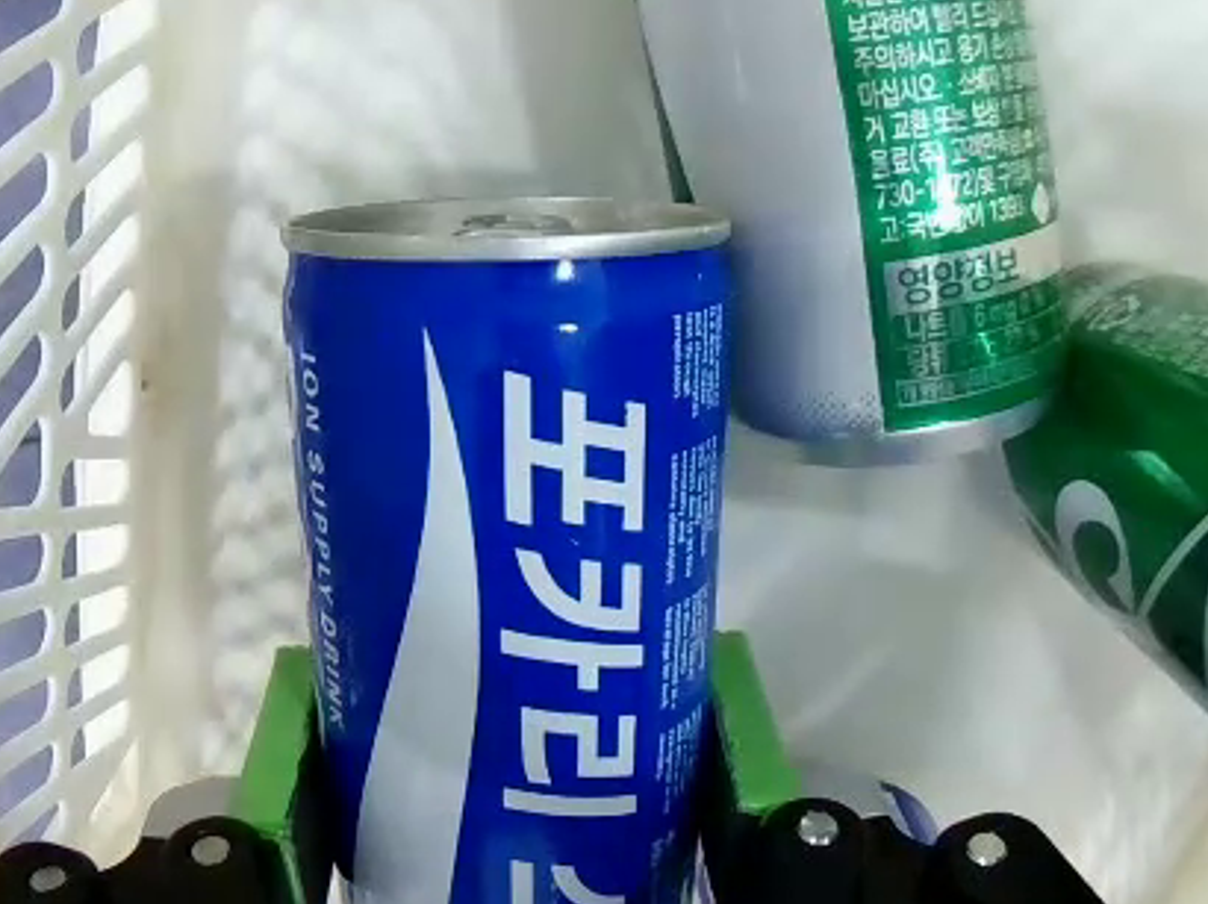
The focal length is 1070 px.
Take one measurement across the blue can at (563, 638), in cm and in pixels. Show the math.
Actual size ≈ 4.6 cm
Edge pixels: (313, 638), (711, 638)
Apparent size = 711 - 313 = 398 px
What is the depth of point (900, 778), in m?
0.196
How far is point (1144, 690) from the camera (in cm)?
19.0
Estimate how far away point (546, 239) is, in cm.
9.9
